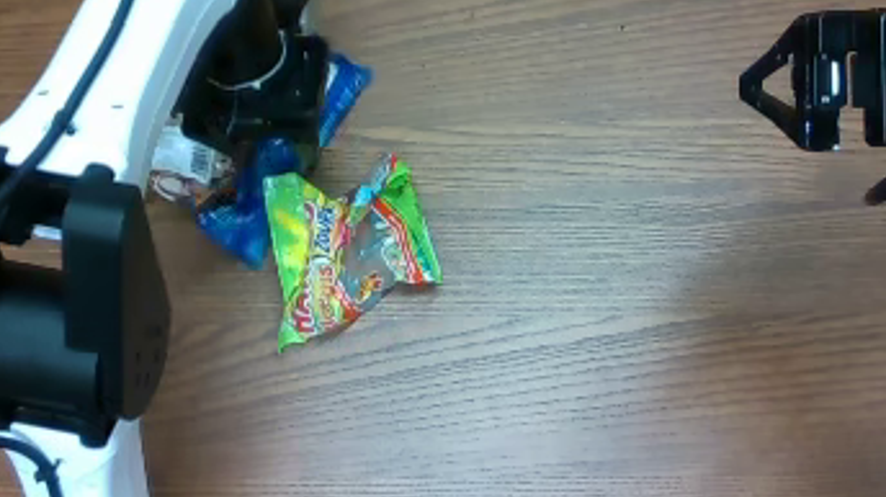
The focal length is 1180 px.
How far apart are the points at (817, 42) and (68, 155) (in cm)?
35.1
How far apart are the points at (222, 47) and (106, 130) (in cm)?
20.8
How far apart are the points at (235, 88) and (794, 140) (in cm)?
33.9
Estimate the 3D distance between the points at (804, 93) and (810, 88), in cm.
0.4
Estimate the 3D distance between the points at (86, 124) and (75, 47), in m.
0.048
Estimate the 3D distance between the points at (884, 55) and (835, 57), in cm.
2.3
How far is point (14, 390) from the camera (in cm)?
52.0
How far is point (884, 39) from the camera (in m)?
0.555
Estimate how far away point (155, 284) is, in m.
0.530
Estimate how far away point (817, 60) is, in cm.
56.4
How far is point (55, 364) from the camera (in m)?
0.510
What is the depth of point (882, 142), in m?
0.556
